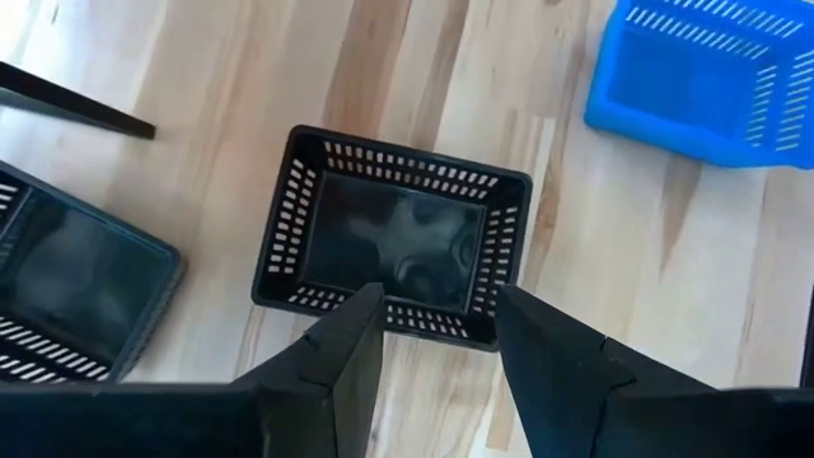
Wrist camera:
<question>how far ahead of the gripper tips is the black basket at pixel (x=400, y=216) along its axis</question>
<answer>19.9 centimeters</answer>
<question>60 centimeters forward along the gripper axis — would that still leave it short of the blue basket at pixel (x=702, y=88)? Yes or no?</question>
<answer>No</answer>
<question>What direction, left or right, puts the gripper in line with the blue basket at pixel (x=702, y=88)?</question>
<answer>Right</answer>
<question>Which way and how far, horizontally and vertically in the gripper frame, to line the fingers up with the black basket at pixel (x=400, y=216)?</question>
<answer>Left: 1.8 centimeters, down: 3.9 centimeters</answer>
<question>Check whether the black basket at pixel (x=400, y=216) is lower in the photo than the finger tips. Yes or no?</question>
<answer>No</answer>
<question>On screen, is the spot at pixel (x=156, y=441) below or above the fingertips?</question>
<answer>Below</answer>
